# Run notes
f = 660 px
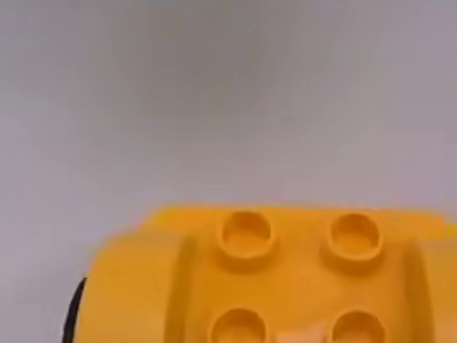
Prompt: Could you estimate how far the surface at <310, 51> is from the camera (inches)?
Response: 6.2 inches or so.

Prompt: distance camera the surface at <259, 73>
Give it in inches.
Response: The surface at <259, 73> sits about 6.0 inches away.

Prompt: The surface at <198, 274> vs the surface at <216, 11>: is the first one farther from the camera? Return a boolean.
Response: False

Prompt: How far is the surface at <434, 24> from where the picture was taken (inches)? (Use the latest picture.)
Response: About 6.3 inches.

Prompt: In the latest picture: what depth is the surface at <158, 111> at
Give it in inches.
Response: 5.8 inches.

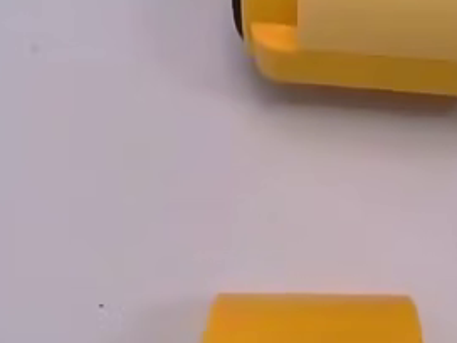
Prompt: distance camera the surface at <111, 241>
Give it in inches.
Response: Roughly 5.0 inches from the viewpoint.

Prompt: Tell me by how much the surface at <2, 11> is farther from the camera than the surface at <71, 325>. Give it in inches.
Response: The surface at <2, 11> is farther by 1.7 inches.

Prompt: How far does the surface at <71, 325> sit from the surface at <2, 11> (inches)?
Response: Best guess: 3.2 inches.

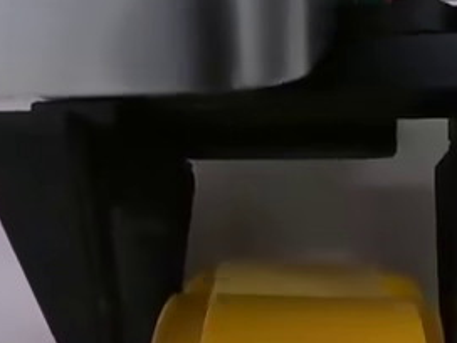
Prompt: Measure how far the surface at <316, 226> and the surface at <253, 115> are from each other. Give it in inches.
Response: Straight line: 2.7 inches.

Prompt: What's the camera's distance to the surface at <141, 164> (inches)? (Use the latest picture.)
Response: 4.7 inches, roughly.

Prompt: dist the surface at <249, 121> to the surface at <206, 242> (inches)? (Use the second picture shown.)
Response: Close to 1.1 inches.

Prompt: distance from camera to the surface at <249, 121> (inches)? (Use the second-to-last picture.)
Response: Somewhere near 5.3 inches.

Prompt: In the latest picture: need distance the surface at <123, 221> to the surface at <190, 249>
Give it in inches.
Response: About 2.1 inches, straight-line.

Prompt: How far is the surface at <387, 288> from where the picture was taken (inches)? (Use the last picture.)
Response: 4.1 inches or so.

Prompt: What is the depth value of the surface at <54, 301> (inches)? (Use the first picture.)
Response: The depth is 4.7 inches.

